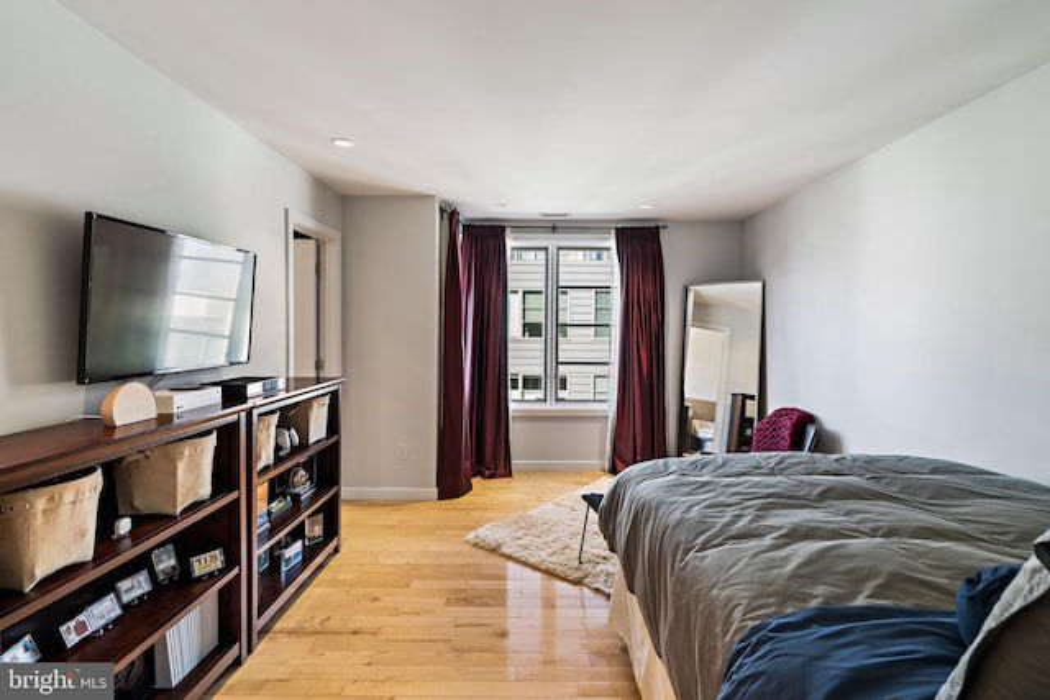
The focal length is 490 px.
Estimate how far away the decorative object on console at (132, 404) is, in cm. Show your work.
Edge pixels: (100, 405), (157, 405)
Real size ≈ 17.9 cm
Apparent size = 157 - 100 = 57 px
Distance = focal length × real size / apparent size = 490 × 17.9 / 57 = 153.9 cm
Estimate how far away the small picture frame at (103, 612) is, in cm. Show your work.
Edge pixels: (87, 623), (119, 602)
Real size ≈ 11.8 cm
Apparent size = √((119 - 87)² + (623 - 602)²) = 38 px
Distance = focal length × real size / apparent size = 490 × 11.8 / 38 = 152.2 cm
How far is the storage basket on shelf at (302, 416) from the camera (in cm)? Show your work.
Edge pixels: (309, 399), (309, 445)
Real size ≈ 25.2 cm
Apparent size = 445 - 399 = 46 px
Distance = focal length × real size / apparent size = 490 × 25.2 / 46 = 268.4 cm
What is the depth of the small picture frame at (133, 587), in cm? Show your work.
Edge pixels: (116, 594), (150, 578)
Real size ≈ 12.7 cm
Apparent size = √((150 - 116)² + (594 - 578)²) = 38 px
Distance = focal length × real size / apparent size = 490 × 12.7 / 38 = 163.8 cm
